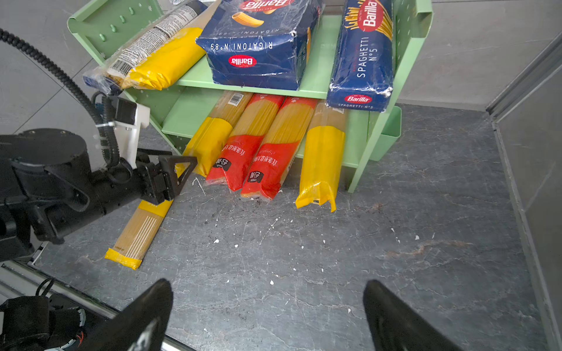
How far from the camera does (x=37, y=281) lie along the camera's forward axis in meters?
0.50

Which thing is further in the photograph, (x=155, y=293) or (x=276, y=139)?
(x=276, y=139)

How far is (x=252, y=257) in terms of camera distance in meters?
0.45

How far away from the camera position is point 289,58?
0.25m

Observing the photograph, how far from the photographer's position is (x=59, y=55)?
566 mm

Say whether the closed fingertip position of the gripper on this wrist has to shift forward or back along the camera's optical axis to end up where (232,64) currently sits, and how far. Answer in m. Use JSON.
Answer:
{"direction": "forward", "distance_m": 0.175}

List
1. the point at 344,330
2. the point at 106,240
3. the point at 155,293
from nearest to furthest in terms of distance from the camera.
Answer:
the point at 155,293 < the point at 344,330 < the point at 106,240

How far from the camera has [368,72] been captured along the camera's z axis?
8.83 inches

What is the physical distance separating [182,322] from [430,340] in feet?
1.59

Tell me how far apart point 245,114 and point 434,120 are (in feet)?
1.75

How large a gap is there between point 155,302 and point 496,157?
73.1 cm

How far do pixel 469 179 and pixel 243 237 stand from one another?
55.4 cm

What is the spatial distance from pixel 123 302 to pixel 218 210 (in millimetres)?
278

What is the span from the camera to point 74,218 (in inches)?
9.22

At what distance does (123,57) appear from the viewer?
0.34m

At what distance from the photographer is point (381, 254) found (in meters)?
0.42

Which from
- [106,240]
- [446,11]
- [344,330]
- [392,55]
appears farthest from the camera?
[106,240]

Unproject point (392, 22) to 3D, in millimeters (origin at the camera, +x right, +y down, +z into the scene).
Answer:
(168, -197, 270)

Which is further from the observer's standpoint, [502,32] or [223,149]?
[502,32]

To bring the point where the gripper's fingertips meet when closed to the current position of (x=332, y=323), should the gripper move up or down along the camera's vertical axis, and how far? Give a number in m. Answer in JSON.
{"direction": "down", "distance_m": 0.214}

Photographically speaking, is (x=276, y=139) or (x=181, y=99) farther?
(x=181, y=99)

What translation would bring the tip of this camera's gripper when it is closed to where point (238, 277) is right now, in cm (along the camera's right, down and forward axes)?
(-7.1, 15.9, 34.1)

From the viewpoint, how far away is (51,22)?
541mm

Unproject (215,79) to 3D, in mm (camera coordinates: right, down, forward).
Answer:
(-86, -142, 310)

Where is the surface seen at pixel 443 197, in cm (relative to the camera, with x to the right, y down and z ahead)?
(40.1, 4.8, 45.6)

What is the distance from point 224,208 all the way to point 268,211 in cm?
11.6

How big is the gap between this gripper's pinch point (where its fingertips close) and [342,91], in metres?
0.21
